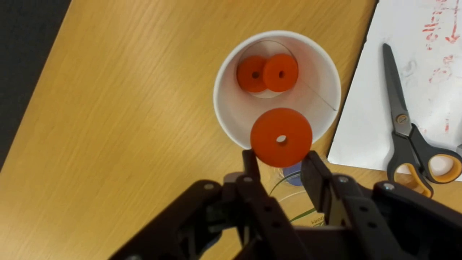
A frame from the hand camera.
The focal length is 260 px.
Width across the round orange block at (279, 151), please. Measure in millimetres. That'd be about 37 mm.
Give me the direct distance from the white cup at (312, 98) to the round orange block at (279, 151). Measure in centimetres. About 8.2 cm apart.
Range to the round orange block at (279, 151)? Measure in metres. It's 0.163 m away.
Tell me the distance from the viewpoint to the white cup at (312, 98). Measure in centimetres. I'd estimate 22.3 cm.
